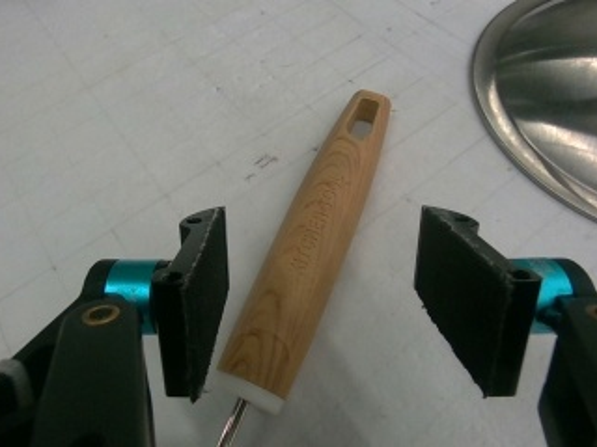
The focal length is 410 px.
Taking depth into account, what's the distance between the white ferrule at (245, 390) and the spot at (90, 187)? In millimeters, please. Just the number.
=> 105
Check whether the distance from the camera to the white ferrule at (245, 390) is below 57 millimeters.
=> No
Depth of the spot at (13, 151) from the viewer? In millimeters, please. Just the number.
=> 171
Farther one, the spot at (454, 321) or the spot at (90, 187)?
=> spot at (90, 187)
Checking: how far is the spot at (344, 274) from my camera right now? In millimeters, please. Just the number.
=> 137
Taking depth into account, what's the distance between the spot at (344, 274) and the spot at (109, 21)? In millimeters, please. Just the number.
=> 187
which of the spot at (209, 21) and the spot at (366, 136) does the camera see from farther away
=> spot at (209, 21)
